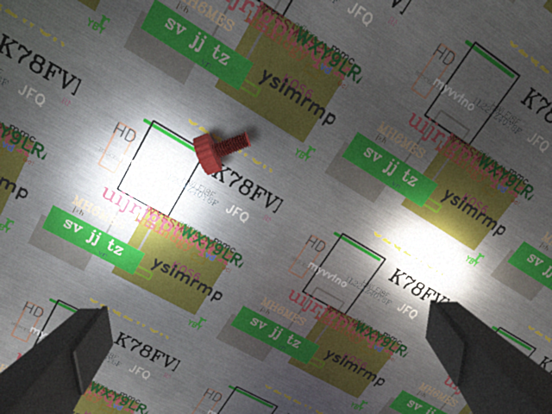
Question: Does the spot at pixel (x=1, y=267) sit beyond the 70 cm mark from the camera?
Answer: Nope

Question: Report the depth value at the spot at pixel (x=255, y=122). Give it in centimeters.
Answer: 28.9 cm from the camera.

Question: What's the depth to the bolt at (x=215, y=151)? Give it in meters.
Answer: That's 0.274 m.

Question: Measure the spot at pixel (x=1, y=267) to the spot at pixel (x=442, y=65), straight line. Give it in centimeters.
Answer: I'd say 38.1 cm.

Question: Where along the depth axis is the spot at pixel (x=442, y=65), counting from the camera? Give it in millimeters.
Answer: About 283 mm.

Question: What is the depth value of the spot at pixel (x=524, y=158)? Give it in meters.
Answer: Depth: 0.304 m.

